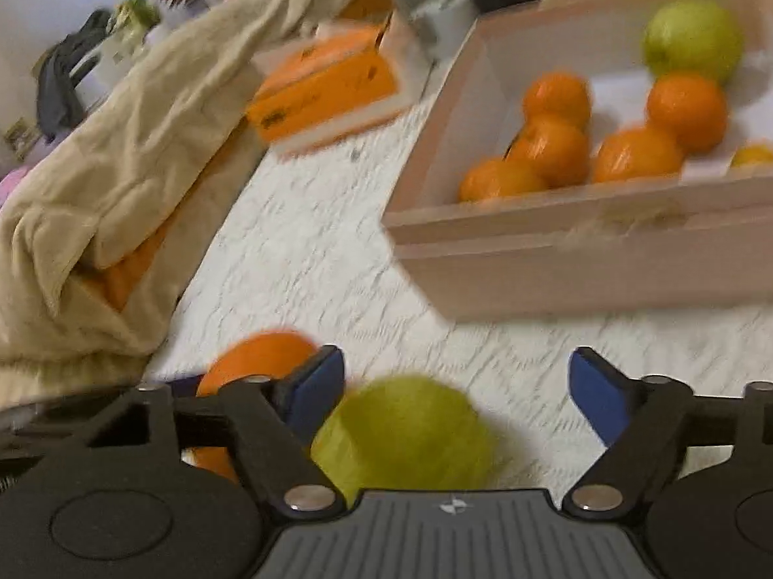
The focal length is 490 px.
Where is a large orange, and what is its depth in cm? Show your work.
Position in the image: (562, 95)
Opposite edges: (526, 92), (591, 103)
Span in the image = √((591 - 526)² + (103 - 92)²) = 66 px
Real span ≈ 3.8 cm
Depth = focal length · real span / span in the image = 490 · 3.8 / 66 = 28.2 cm
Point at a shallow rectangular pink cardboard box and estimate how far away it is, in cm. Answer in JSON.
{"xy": [704, 236], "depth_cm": 14.8}
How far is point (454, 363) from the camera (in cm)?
21.4
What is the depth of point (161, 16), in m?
1.715
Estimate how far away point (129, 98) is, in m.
0.419
